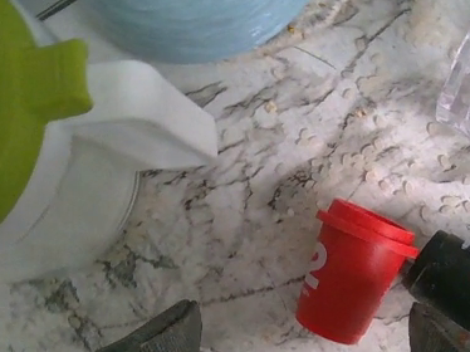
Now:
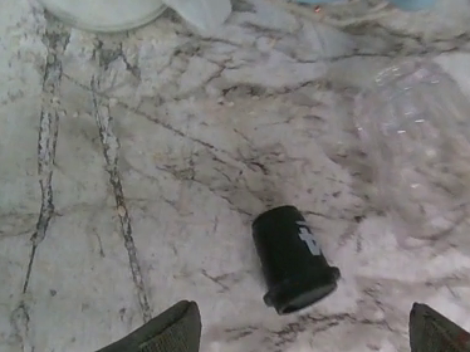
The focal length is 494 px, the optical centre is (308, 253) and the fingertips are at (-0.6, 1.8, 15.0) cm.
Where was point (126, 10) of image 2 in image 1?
[106, 214]
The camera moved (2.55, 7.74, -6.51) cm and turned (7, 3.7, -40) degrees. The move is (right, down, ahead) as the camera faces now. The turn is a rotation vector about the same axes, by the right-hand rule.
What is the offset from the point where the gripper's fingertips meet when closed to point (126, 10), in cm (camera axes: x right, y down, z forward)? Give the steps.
Match in image 1: (106, 214)
Lens distortion: small
With the camera's turn undone = (106, 214) rotated by (-7, -3.7, 40) degrees = (128, 137)
Parallax in y = 137 - 10 = 127 px
Pixels from centre = 137 - 253 = -116 px
Depth = (focal length · move down - pixels from centre · move ahead) / parallax = (494 · 7.74 - (-116) · (-6.51)) / 127 = (3823.56 - 755.16) / 127 = 3068.4 / 127 = 24.2 cm
Right of the camera ≈ -9.0 cm
Down from the camera ≈ -12.0 cm
Offset = (right, down, depth) - fingertips = (-9.0, -12.0, 24.2) - (-0.6, 1.8, 15.0) = (-8.4, -13.8, 9.2) cm
Between the fingers? no
